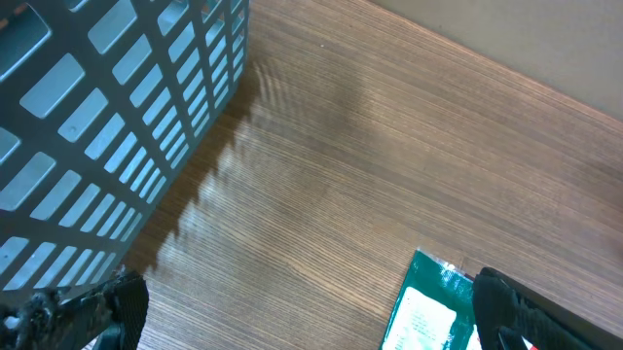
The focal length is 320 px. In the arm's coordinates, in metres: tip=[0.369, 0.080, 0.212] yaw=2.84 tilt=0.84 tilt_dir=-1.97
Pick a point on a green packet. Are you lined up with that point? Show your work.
Green packet: pixel (431, 321)
Where the gripper would land if it went straight down: (285, 295)
Gap right in the image ~ 0.141 m
Gap up in the image ~ -0.022 m
Image right, in the arm's axes = (cos(yaw), sin(yaw)) = (cos(2.84), sin(2.84)) = (-0.955, 0.297)
Image up, in the arm's axes = (-sin(yaw), cos(yaw)) = (-0.297, -0.955)
Move = gap right * image right + gap up * image up = 0.141 * (-0.955, 0.297) + (-0.022) * (-0.297, -0.955) = (-0.128, 0.063) m
Target = tip + move = (0.369, 0.080) + (-0.128, 0.063) = (0.241, 0.143) m
Length of the move = sqrt((-0.128)**2 + 0.063**2) = 0.143 m
Lined up (within 0.02 m)? 0.143 >= 0.02, so no
